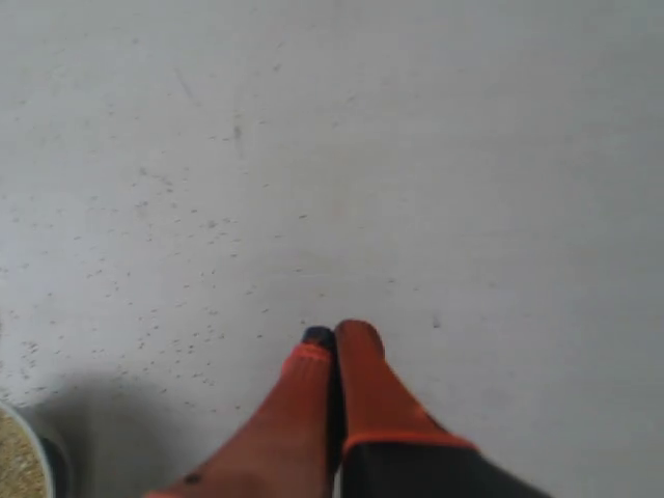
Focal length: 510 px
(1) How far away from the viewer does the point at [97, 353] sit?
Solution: 34.0 centimeters.
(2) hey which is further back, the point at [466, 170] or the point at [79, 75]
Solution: The point at [79, 75].
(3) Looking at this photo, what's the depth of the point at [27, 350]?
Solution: 34.8 centimeters.
